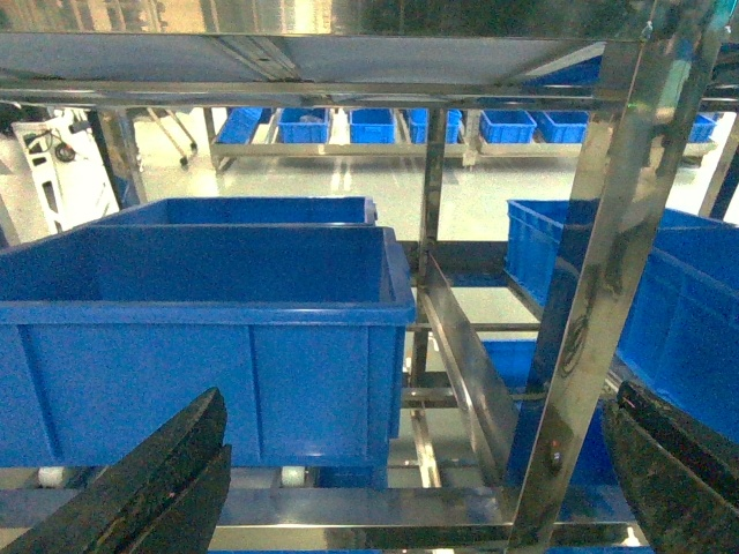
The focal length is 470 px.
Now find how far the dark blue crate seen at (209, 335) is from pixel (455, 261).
Roughly 75.7 centimeters in a straight line.
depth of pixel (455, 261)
Approximately 106.8 centimeters.
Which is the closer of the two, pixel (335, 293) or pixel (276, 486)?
That's pixel (276, 486).
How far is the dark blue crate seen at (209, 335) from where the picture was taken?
It's about 38.4 centimeters away.
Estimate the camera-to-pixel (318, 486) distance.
45.4 centimeters or so.
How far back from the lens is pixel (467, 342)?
Looks like 66.8 centimeters.
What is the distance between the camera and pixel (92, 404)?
Depth: 41.8 centimeters.
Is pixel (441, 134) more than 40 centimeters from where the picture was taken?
yes
